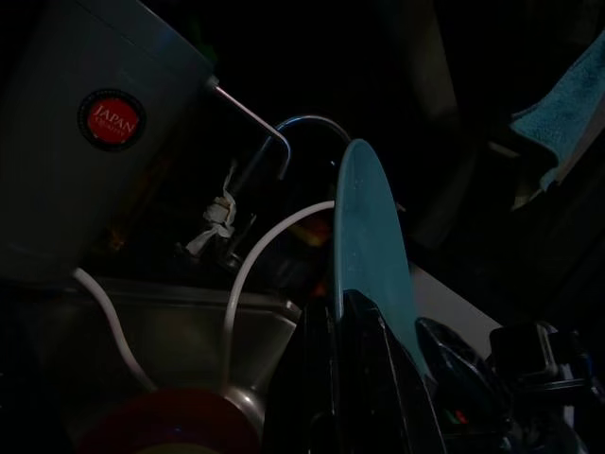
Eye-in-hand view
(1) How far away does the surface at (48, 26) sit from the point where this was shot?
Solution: Approximately 25.1 cm.
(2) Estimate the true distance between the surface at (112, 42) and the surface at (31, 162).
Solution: Approximately 10.3 cm.
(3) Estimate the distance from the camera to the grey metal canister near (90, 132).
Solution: Approximately 27.6 cm.
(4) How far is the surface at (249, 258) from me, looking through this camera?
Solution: Approximately 43.1 cm.
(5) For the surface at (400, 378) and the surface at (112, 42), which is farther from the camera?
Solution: The surface at (112, 42).
